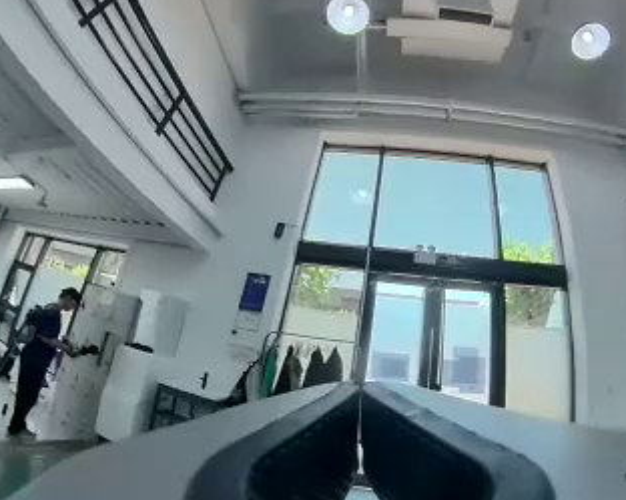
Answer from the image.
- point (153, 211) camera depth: 3.1 m
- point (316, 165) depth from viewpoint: 4.3 m
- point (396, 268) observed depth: 3.7 m
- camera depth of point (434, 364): 3.2 m
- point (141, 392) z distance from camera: 2.9 m
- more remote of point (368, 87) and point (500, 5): point (368, 87)
